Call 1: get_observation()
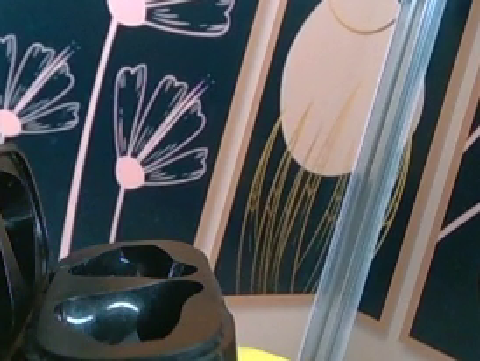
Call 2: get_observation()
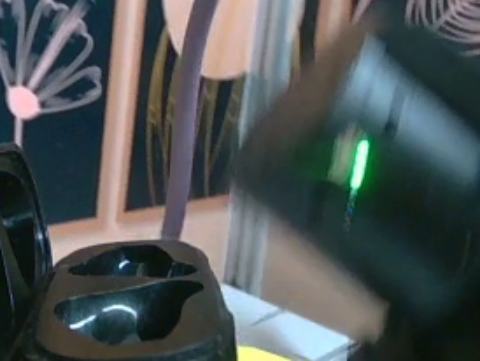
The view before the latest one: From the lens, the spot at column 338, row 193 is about 37.5 inches away.
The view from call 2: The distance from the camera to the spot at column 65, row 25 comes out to 27.0 inches.
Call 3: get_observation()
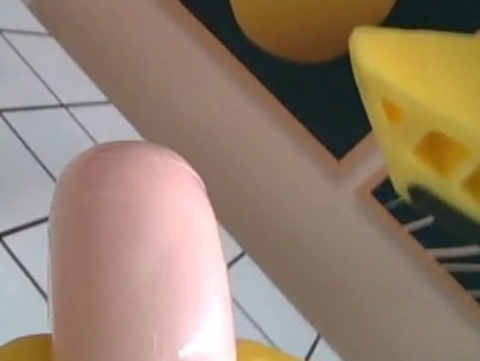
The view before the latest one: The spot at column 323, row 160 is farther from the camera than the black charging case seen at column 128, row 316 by 3.8 inches.
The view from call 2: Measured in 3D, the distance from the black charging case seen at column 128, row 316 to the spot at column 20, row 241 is 0.7 inches.
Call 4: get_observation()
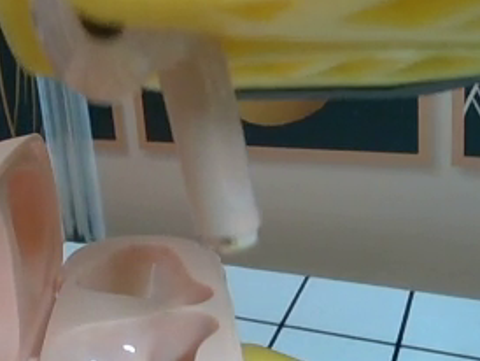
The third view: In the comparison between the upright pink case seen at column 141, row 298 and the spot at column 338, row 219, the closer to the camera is the upright pink case seen at column 141, row 298.
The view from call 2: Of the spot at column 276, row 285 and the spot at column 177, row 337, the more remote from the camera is the spot at column 276, row 285.
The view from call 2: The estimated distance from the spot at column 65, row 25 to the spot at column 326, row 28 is 14.7 inches.
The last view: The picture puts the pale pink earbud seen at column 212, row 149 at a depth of 2.5 inches.
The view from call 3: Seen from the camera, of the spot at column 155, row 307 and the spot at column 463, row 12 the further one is the spot at column 463, row 12.
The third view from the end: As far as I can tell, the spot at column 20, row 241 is 3.4 inches from the camera.
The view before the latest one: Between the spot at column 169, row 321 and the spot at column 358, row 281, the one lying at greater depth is the spot at column 358, row 281.
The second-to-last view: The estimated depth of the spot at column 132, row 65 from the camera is 30.2 inches.
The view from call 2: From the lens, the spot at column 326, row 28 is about 36.1 inches away.
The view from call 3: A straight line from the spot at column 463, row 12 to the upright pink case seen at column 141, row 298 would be 26.0 inches long.
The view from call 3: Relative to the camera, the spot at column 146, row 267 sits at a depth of 2.8 inches.
